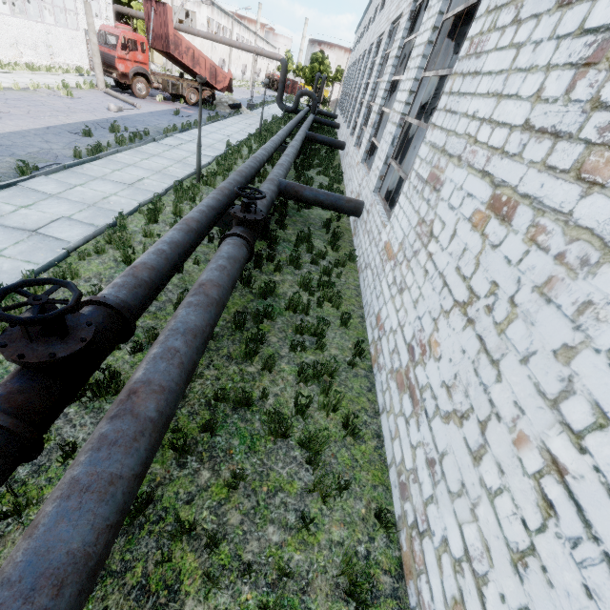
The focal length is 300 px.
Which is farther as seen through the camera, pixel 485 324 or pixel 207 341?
pixel 207 341

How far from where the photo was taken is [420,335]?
14.1ft

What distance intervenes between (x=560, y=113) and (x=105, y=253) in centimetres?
782

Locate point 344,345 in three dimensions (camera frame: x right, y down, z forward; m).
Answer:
(0.81, 0.83, 6.23)

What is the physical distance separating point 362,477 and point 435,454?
1.25m

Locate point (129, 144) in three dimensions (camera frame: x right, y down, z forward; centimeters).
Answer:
(-772, -705, 1339)

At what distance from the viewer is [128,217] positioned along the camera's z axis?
8.26 meters

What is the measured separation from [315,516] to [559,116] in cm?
482

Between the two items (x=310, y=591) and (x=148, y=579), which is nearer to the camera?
(x=148, y=579)

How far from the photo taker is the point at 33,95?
1609 cm

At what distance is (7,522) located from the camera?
297 centimetres

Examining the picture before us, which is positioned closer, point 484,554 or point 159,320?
point 484,554

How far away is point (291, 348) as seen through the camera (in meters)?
5.65

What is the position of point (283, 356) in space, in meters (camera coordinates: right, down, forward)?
(-0.39, 0.95, 5.57)

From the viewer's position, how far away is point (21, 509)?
3.03m

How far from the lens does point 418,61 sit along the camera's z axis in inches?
304

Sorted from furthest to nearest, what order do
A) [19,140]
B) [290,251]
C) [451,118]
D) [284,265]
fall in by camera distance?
[19,140] > [290,251] > [284,265] > [451,118]

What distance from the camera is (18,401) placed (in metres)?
2.67

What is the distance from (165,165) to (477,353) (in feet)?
43.8

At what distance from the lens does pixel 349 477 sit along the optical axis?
13.5 feet

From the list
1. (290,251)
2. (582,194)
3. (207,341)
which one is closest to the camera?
(582,194)

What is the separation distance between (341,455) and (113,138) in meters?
16.0

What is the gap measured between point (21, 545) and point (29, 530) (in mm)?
101
